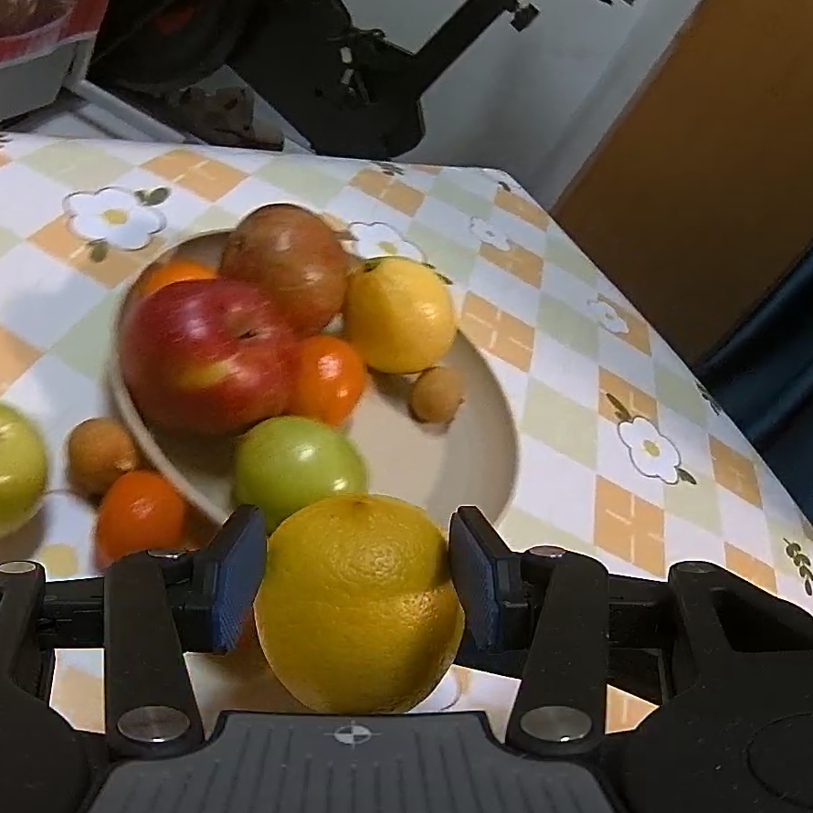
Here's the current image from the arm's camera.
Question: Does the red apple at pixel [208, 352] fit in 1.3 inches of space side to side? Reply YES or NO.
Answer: NO

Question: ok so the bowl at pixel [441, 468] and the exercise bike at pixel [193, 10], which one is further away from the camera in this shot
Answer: My answer is the exercise bike.

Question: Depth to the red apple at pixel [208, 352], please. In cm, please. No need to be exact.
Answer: The camera is 22 centimetres from the red apple at pixel [208, 352].

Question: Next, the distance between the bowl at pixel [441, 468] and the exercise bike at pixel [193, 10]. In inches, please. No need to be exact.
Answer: Straight line: 43 inches.

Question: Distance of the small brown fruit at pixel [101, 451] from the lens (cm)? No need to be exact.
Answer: 21 centimetres from the camera.

